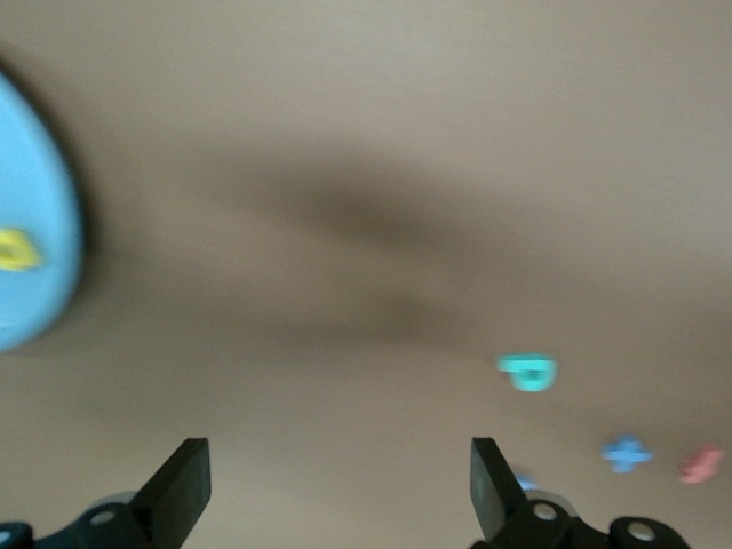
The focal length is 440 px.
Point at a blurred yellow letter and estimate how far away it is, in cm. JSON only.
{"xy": [16, 251], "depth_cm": 25.6}
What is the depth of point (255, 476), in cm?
33.9
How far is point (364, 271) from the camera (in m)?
0.273
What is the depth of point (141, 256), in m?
0.270
